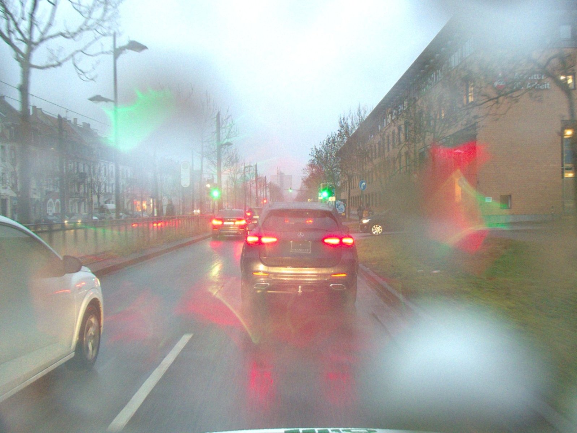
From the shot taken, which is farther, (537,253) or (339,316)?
(537,253)

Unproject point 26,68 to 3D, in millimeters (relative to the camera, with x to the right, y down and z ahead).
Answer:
(-5590, -3006, 12540)

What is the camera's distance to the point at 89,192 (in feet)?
143

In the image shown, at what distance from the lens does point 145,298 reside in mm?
9975

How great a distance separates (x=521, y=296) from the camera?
844 centimetres

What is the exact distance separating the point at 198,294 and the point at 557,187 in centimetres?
3614

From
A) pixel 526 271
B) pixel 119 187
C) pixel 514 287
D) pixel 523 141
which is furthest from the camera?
pixel 523 141

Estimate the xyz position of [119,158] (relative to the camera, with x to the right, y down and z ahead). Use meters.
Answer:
(-5.18, -1.70, 17.94)

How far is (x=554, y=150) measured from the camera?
38425 mm

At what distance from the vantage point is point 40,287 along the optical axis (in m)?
4.52

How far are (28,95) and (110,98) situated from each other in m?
5.37

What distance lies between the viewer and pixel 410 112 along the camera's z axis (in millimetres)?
24277

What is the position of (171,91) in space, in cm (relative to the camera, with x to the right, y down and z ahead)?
(-484, -493, 2414)

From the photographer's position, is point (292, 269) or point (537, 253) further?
point (537, 253)

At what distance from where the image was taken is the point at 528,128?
38403mm

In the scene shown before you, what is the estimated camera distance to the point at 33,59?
12709 mm

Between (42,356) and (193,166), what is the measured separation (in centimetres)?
2803

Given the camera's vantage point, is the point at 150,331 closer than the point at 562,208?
Yes

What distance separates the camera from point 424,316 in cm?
804

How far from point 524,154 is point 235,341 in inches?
1377

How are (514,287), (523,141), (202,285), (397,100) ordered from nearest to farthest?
(202,285)
(514,287)
(397,100)
(523,141)

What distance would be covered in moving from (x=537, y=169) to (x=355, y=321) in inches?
1347

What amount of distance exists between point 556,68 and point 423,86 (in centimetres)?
1196
